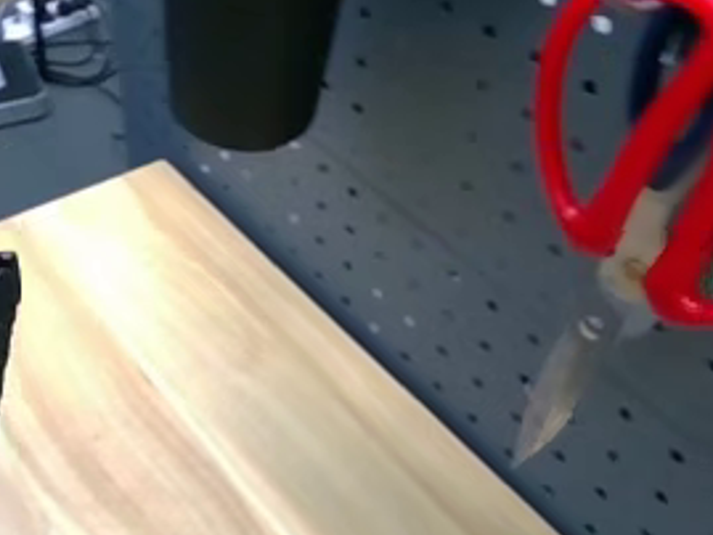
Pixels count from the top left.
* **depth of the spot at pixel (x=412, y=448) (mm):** 488
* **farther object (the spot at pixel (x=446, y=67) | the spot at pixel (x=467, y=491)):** spot at pixel (x=467, y=491)
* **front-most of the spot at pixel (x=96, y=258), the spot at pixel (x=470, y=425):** spot at pixel (x=470, y=425)
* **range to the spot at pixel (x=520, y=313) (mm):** 415
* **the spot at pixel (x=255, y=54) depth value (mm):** 352
